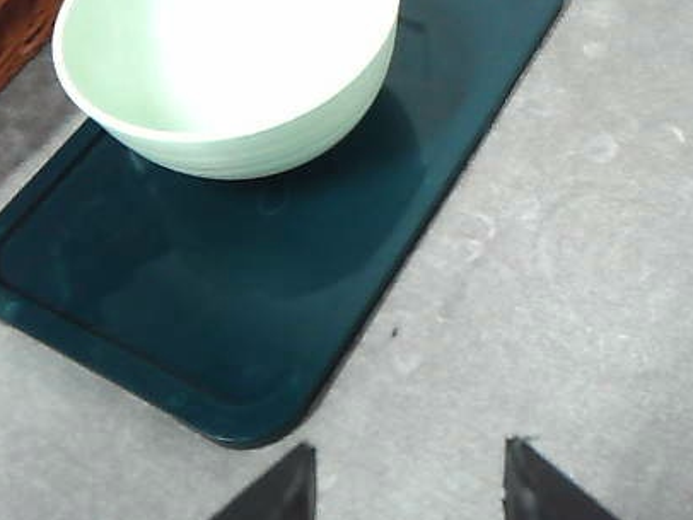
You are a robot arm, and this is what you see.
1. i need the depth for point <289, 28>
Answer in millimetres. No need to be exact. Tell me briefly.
Estimated at 354 mm.
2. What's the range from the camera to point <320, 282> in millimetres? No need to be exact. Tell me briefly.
The camera is 301 mm from point <320, 282>.
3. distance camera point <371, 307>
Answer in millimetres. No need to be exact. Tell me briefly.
Approximately 293 mm.
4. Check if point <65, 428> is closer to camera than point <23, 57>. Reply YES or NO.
YES
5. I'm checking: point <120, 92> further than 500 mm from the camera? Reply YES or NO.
NO
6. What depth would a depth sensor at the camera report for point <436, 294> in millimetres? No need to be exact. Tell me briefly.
294 mm or so.
